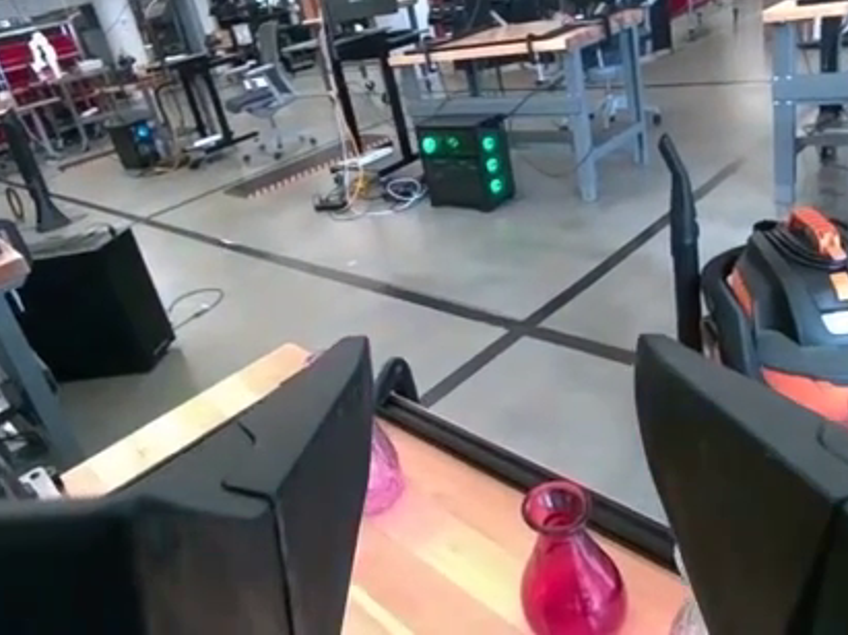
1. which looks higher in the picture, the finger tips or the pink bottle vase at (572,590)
The finger tips are higher in the picture.
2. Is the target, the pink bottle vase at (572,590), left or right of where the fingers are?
Should be right.
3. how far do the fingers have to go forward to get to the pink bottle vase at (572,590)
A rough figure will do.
Approx. 0.23 m.
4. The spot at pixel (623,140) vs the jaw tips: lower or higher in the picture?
The spot at pixel (623,140) is higher in the picture.
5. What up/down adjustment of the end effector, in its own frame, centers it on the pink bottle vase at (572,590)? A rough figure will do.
Shift 0.29 m down.
